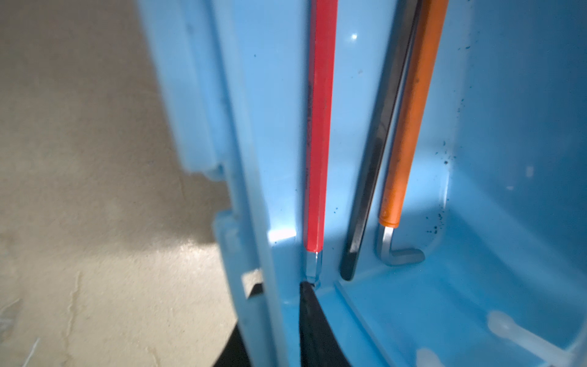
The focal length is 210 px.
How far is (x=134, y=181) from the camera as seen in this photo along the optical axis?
95mm

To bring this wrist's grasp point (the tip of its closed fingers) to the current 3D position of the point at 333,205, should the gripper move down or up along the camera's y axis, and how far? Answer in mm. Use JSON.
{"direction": "up", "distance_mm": 35}

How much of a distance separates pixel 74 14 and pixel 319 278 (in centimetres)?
16.6

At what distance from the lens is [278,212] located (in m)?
0.116

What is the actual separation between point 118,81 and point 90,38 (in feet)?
0.051

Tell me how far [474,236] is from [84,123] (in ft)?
0.697

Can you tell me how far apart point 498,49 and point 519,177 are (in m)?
0.062

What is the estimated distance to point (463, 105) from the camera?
12.1 centimetres

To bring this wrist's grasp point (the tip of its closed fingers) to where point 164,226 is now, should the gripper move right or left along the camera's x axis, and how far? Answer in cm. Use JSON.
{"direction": "left", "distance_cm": 5.9}

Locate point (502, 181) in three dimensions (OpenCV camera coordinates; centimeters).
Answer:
(12.0, 0.2, 11.1)

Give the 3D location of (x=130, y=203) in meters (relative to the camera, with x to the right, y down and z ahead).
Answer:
(-0.072, 0.012, 0.097)

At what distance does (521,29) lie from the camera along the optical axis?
9.7cm

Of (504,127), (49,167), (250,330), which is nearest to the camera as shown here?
(250,330)

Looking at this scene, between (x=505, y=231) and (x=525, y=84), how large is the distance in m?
0.071

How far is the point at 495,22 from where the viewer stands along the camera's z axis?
4.08 inches

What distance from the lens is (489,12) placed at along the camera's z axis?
0.343ft

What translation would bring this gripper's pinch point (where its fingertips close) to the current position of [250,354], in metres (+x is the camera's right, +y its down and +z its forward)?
(-0.008, -0.003, -0.035)

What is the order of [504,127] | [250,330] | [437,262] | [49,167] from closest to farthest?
[250,330] < [49,167] < [504,127] < [437,262]

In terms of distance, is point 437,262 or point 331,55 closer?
point 331,55

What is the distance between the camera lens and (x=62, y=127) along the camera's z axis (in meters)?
0.083

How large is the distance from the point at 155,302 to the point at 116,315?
0.019 meters

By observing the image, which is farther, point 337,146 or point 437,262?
point 437,262

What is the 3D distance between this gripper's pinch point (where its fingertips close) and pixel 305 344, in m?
0.027

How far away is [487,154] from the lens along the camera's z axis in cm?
11.5

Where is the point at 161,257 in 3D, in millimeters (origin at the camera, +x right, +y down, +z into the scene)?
(-63, 39, 108)

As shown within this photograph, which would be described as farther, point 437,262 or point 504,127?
point 437,262

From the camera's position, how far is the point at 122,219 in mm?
98
